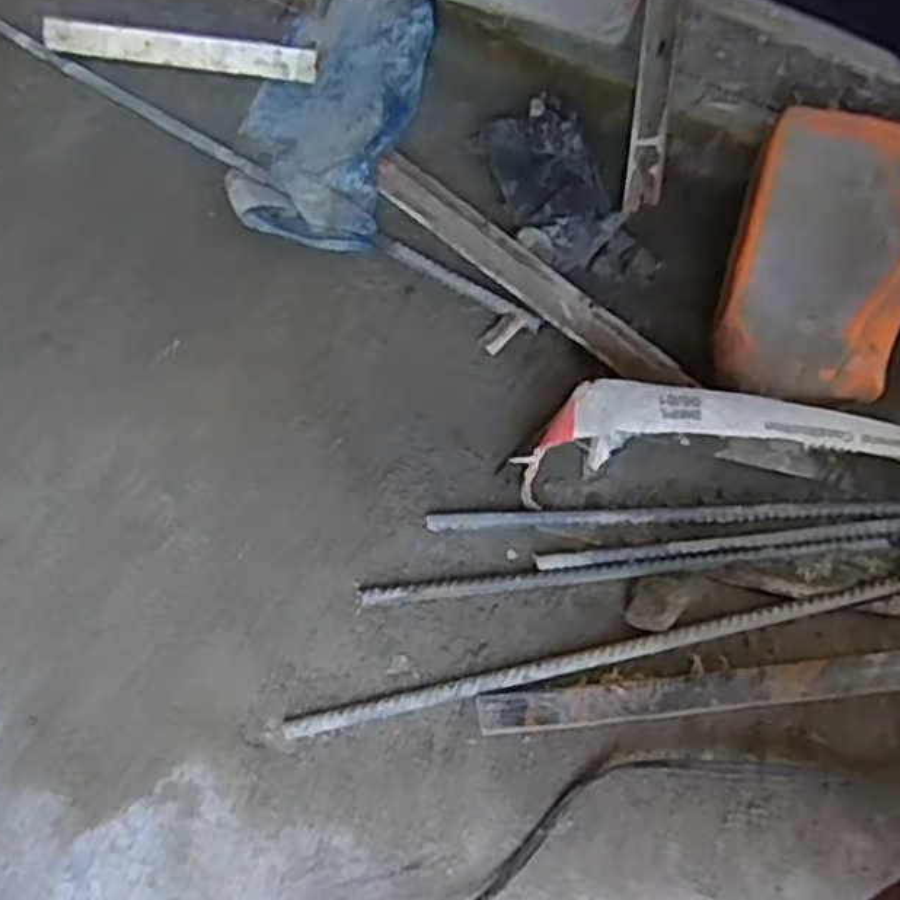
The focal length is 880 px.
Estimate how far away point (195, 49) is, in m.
0.680
